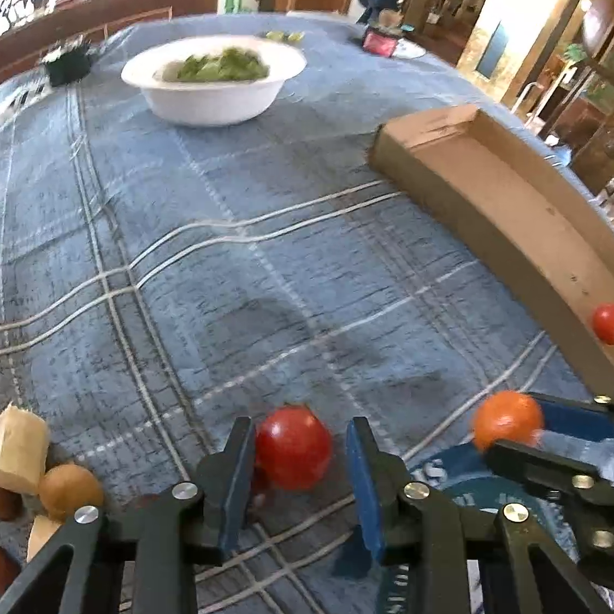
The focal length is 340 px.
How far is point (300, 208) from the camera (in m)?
0.201
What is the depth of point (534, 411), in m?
0.128
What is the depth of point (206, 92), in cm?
17.9
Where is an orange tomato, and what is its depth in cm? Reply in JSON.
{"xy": [508, 415], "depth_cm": 12.8}
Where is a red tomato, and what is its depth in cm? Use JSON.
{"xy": [292, 444], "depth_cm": 11.7}
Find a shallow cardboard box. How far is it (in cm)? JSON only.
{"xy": [499, 195], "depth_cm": 25.6}
